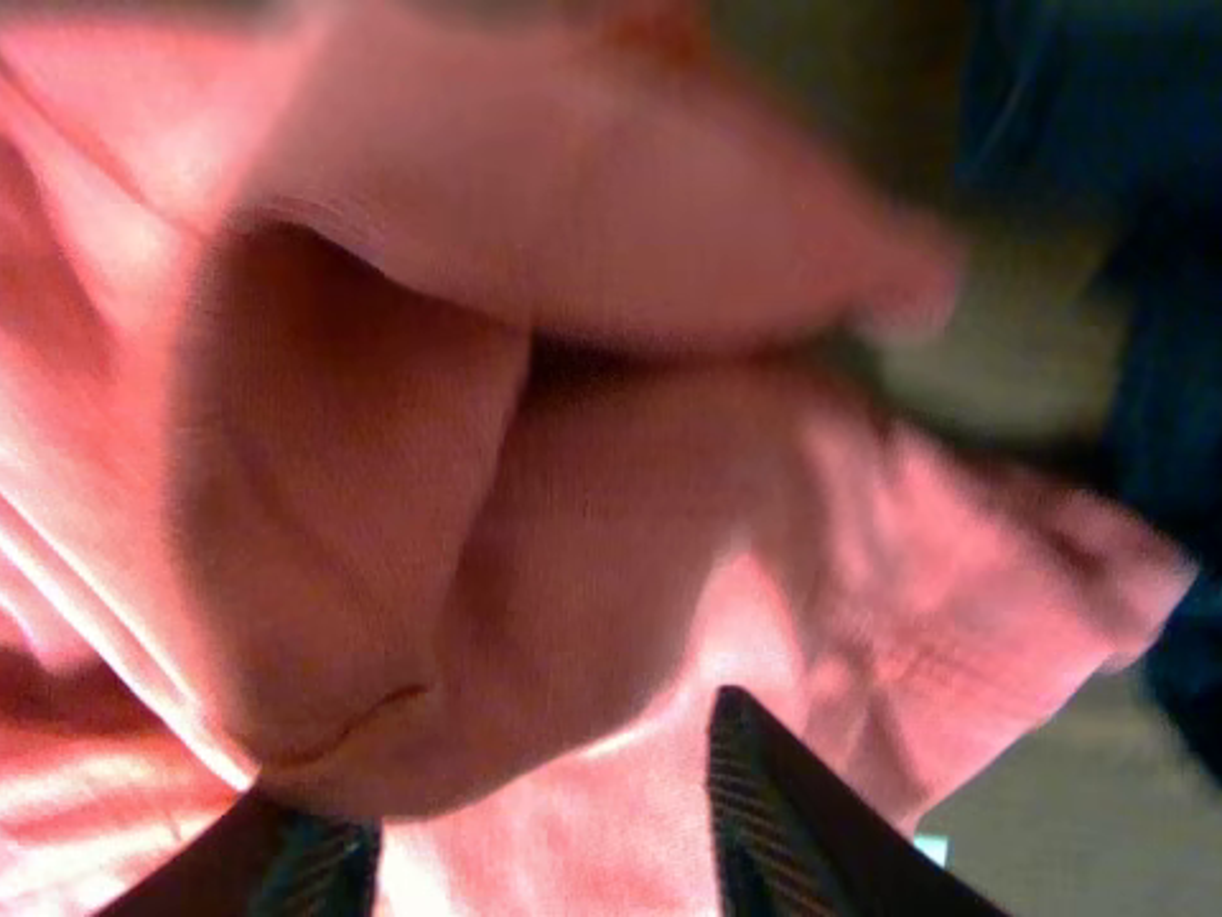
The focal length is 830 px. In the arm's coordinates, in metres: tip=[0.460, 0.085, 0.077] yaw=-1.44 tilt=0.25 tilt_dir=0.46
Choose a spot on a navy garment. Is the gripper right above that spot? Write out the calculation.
Navy garment: pixel (1162, 110)
Going straight down, the gripper lands at: (568, 577)
Offset right in the image ≈ 0.082 m
Offset up in the image ≈ 0.078 m
Image right, in the arm's axes = (cos(yaw), sin(yaw)) = (cos(-1.44), sin(-1.44)) = (0.130, -0.991)
Image up, in the arm's axes = (-sin(yaw), cos(yaw)) = (0.991, 0.130)
Move = offset right × image right + offset up × image up = 0.082 × (0.130, -0.991) + 0.078 × (0.991, 0.130) = (0.088, -0.071) m
New position = tip + move = (0.460, 0.085) + (0.088, -0.071) = (0.548, 0.014) m
Length of the move = √(0.088² + (-0.071)²) = 0.113 m
Lined up (within 0.02 m)? 0.113 ≥ 0.02, so no
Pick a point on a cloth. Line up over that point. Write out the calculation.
Cloth: pixel (385, 189)
Going straight down, the gripper lands at: (568, 577)
Offset right in the image ≈ -0.031 m
Offset up in the image ≈ 0.070 m
Image right, in the arm's axes = (cos(yaw), sin(yaw)) = (cos(-1.44), sin(-1.44)) = (0.130, -0.991)
Image up, in the arm's axes = (-sin(yaw), cos(yaw)) = (0.991, 0.130)
Move = offset right × image right + offset up × image up = -0.031 × (0.130, -0.991) + 0.070 × (0.991, 0.130) = (0.065, 0.040) m
New position = tip + move = (0.460, 0.085) + (0.065, 0.040) = (0.525, 0.125) m
Length of the move = √(0.065² + 0.040²) = 0.076 m
Lined up already (within 0.02 m)? 0.076 ≥ 0.02, so no
